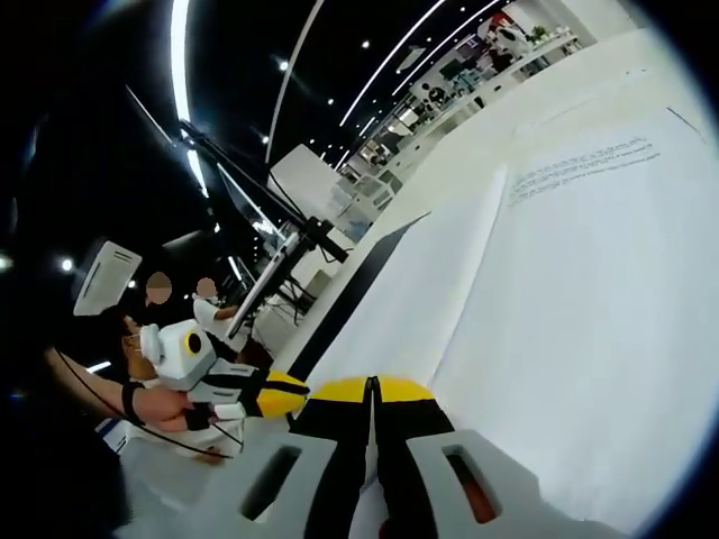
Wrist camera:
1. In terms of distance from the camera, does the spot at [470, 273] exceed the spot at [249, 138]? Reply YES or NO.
NO
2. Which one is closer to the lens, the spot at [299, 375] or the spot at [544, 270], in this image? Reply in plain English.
That's the spot at [544, 270].
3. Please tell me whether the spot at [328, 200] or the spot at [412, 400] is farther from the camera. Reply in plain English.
Farther: the spot at [328, 200]
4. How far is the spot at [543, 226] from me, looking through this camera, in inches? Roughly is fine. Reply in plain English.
About 5 inches from the camera.
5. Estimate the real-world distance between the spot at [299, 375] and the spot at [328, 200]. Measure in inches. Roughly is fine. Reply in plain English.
Estimated: 171 inches.
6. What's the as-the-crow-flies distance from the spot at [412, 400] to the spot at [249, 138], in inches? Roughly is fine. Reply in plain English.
Close to 170 inches.
